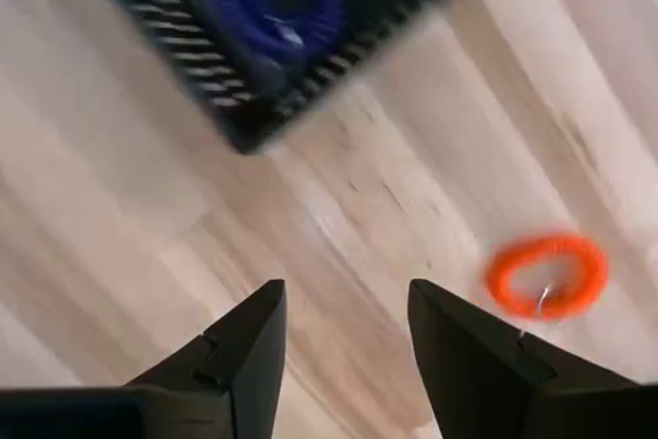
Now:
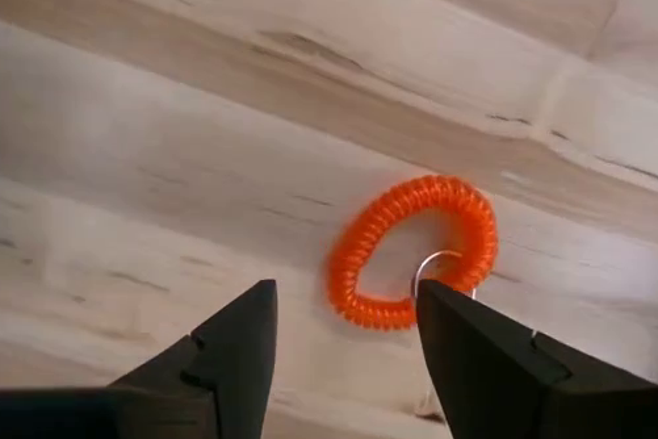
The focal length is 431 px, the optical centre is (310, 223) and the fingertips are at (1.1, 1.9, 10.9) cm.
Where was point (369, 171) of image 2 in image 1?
[557, 218]
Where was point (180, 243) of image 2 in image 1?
[431, 187]
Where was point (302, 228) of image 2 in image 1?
[500, 222]
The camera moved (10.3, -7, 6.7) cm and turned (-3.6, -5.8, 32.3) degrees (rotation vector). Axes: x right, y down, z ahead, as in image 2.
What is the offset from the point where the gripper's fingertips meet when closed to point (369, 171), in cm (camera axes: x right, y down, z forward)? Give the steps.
Match in image 1: (557, 218)
Lens distortion: small
Without the rotation = (557, 218) rotated by (3.6, 5.8, -32.3) degrees = (567, 37)
Shift in x = 567 − 369 = 198 px
Pixels from centre = 567 − 310 = 257 px
Depth = (focal length × move right − pixels from centre × move ahead) ÷ shift = (431 × 10.3 − 257 × 6.7) ÷ 198 = (4439.3 − 1721.9) ÷ 198 = 2717.4 ÷ 198 = 13.7 cm
Right of the camera = (x − centre x) × depth ÷ focal length = (369 − 310) × 13.7 ÷ 431 = 1.9 cm
Down from the camera = (y − centre y) × depth ÷ focal length = (171 − 223) × 13.7 ÷ 431 = -1.7 cm
Offset = (right, down, depth) − fingertips = (1.9, -1.7, 13.7) − (1.1, 1.9, 10.9) = (0.8, -3.6, 2.8) cm
Between the fingers? no
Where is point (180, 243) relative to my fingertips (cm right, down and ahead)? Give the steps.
Match in image 1: (431, 187)
Lens distortion: small
Without the rotation = (431, 187) rotated by (3.6, 5.8, -32.3) degrees = (431, 85)
Shift in x = 431 − 180 = 251 px
Pixels from centre = 431 − 310 = 121 px
Depth = (focal length × move right − pixels from centre × move ahead) ÷ shift = (431 × 10.3 − 121 × 6.7) ÷ 251 = (4439.3 − 810.7) ÷ 251 = 3628.6 ÷ 251 = 14.5 cm
Right of the camera = (x − centre x) × depth ÷ focal length = (180 − 310) × 14.5 ÷ 431 = -4.4 cm
Down from the camera = (y − centre y) × depth ÷ focal length = (243 − 223) × 14.5 ÷ 431 = 0.7 cm
Offset = (right, down, depth) − fingertips = (-4.4, 0.7, 14.5) − (1.1, 1.9, 10.9) = (-5.5, -1.2, 3.6) cm
Between the fingers? no
